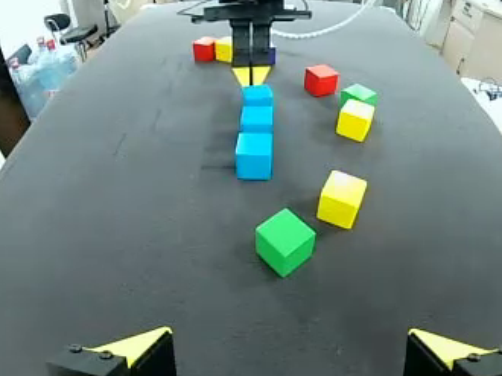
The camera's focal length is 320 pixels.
(1) Judging by the image, how wide do you think the yellow cube located at (343, 194) is in cm? Number only.
Solution: 3.1
(2) Can you tell how far the yellow cube located at (343, 194) is from the camera in cm? Number only.
Solution: 24.6
